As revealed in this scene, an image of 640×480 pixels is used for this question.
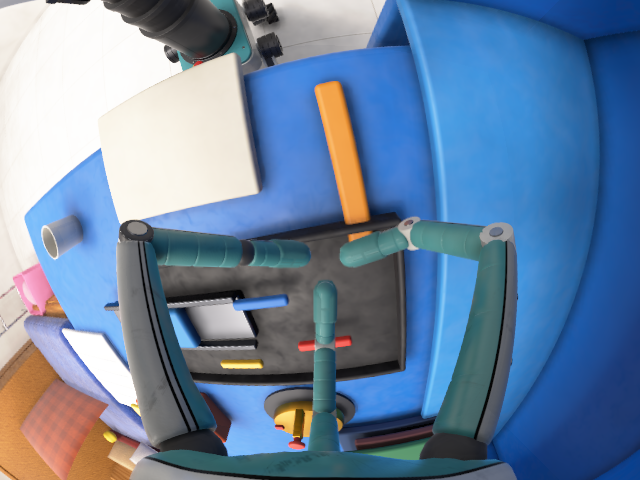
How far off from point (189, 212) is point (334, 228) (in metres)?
0.228

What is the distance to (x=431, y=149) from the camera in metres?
0.296

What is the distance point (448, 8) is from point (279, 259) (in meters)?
0.382

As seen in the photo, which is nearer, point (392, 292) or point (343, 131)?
point (343, 131)

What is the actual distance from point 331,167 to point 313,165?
0.080 ft

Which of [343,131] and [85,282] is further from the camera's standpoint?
[85,282]

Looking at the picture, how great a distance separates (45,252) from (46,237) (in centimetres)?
24.7

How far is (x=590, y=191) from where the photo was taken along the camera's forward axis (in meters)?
0.271

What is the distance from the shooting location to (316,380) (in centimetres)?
13.8

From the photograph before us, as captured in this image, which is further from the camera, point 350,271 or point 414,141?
point 350,271

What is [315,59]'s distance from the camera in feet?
0.878

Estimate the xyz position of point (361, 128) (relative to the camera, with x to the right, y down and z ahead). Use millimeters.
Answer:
(55, -147, 300)

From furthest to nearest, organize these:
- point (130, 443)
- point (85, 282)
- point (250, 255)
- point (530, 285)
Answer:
1. point (130, 443)
2. point (85, 282)
3. point (530, 285)
4. point (250, 255)

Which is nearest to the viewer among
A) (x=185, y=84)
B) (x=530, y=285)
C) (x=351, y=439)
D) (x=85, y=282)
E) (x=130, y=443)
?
(x=185, y=84)

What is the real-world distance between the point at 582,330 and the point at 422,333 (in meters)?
0.459

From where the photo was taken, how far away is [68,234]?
32.7 centimetres

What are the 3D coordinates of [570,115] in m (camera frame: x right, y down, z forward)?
(0.429, -0.213, 0.227)

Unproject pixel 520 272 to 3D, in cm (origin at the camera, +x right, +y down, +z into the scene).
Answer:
(36.0, 5.8, 34.1)

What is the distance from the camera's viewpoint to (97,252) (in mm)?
391

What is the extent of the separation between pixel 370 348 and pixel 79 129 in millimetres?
1949

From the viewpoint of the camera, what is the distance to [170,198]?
0.318 metres

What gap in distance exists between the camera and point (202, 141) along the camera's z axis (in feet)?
0.942

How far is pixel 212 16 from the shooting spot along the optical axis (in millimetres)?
386
